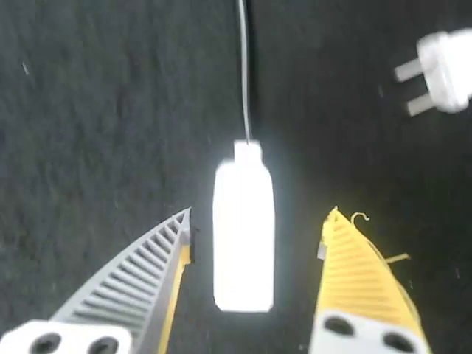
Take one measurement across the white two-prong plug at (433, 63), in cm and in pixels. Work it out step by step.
Real size ≈ 2.5 cm
Endpoints: (432, 34), (436, 107)
Apparent size = √((436 − 432)² + (107 − 34)²) = 73 px
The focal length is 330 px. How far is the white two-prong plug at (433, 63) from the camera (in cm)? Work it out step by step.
Depth = focal length × real size / apparent size = 330 × 2.5 / 73 = 11.3 cm
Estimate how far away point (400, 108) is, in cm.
12.2
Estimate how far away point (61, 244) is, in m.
0.133
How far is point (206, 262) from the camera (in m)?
0.135
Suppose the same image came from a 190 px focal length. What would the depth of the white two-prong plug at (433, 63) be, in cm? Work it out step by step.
Depth = focal length × real size / apparent size = 190 × 2.5 / 73 = 6.5 cm
